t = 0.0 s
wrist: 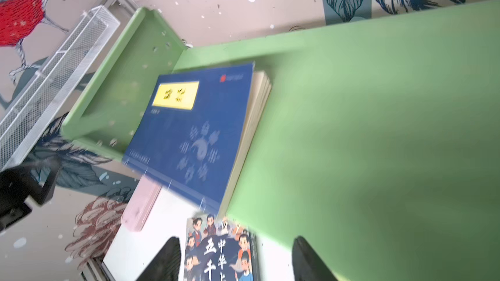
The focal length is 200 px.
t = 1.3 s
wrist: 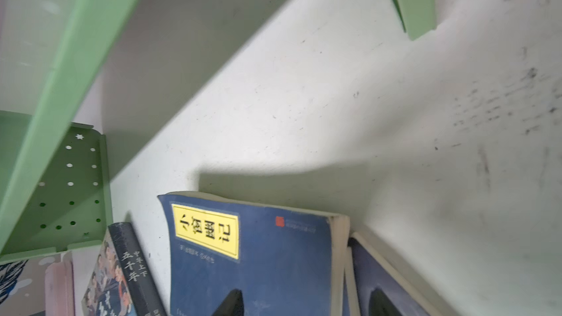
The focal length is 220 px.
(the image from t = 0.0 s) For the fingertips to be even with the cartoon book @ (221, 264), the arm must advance 18.7 cm.
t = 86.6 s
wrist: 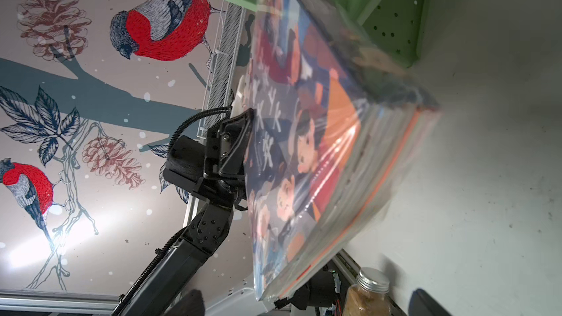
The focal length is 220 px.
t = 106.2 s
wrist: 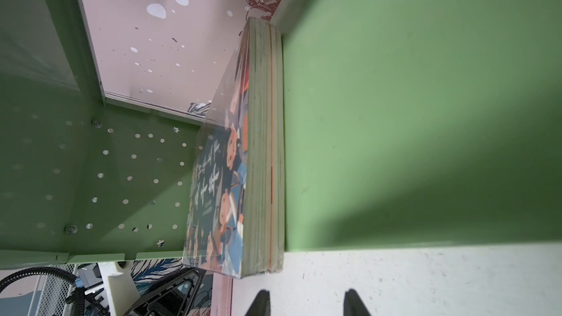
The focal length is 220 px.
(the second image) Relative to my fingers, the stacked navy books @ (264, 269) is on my left.
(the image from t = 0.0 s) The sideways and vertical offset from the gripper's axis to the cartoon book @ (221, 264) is 2.9 cm to the left and 32.0 cm down.
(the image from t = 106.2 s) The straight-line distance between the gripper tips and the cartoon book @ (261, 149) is 8.5 cm.
